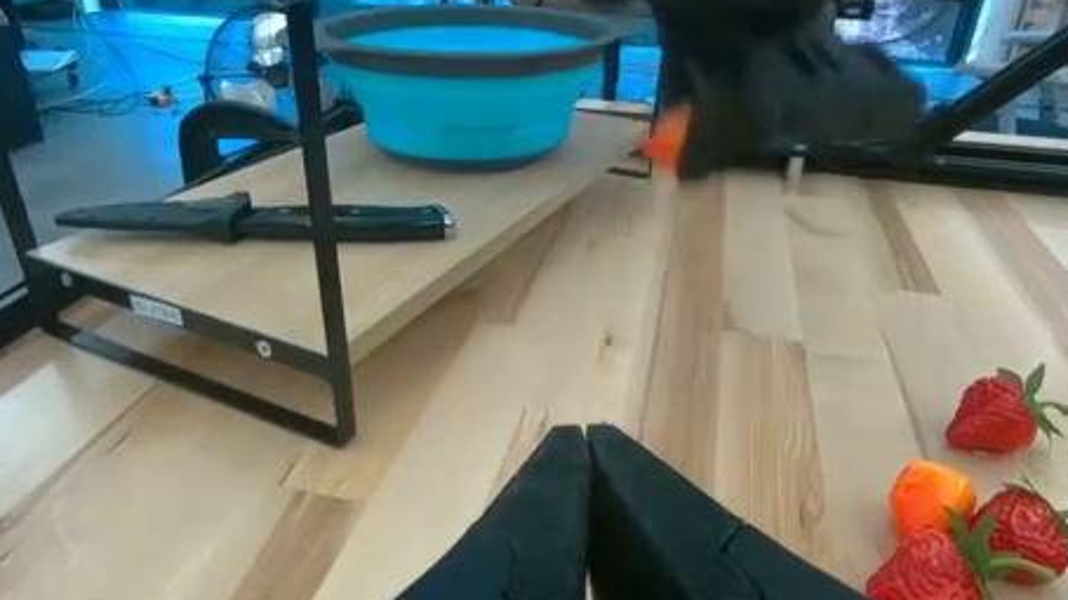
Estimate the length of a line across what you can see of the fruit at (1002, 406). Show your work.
Real size ≈ 3.2 cm
Opposite edges: (992, 377), (1017, 448)
Apparent size = √((1017 - 992)² + (448 - 377)²) = 75 px
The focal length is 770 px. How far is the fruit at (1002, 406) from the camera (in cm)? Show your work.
Depth = focal length × real size / apparent size = 770 × 3.2 / 75 = 32.9 cm
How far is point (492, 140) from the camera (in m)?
0.478
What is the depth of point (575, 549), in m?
0.068
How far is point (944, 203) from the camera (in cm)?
60.0
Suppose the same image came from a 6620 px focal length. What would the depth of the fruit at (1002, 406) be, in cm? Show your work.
Depth = focal length × real size / apparent size = 6620 × 3.2 / 75 = 282.5 cm
